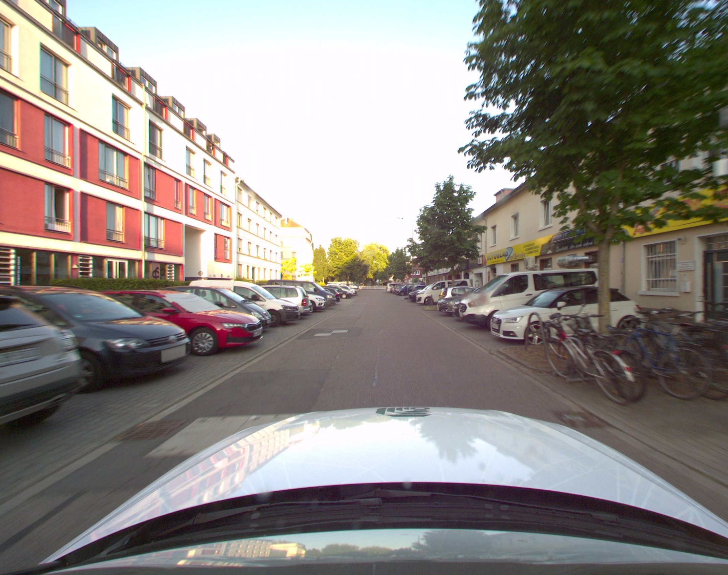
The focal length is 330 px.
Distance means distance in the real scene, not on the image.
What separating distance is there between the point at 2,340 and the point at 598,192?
9313 mm

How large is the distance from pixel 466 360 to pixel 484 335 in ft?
12.5

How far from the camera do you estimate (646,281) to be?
10877 millimetres

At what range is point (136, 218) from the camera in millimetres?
24454

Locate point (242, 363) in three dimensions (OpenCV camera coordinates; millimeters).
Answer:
(-2517, 1588, 7322)

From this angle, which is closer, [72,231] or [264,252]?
[72,231]

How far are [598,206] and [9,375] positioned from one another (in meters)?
9.19

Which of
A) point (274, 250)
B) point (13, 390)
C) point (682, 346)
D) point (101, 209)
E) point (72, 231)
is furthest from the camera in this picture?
point (274, 250)

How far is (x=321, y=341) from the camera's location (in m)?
9.91

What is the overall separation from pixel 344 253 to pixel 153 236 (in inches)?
1193

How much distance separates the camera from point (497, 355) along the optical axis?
738cm

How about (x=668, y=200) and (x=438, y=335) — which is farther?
(x=438, y=335)

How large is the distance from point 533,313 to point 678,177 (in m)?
3.57

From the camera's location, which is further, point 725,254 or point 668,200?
point 725,254

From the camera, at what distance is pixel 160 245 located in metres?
27.1

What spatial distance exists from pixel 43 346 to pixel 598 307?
877 cm

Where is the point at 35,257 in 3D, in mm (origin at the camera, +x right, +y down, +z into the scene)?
(-15926, -1486, 17948)

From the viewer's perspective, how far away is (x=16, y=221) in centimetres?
1704

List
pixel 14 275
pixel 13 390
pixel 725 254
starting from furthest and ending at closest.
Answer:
pixel 14 275 > pixel 725 254 > pixel 13 390

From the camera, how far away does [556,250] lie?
53.7ft

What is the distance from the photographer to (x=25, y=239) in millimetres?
17442

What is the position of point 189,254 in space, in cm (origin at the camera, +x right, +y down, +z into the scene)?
(-1631, -314, 3327)

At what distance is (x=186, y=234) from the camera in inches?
1308
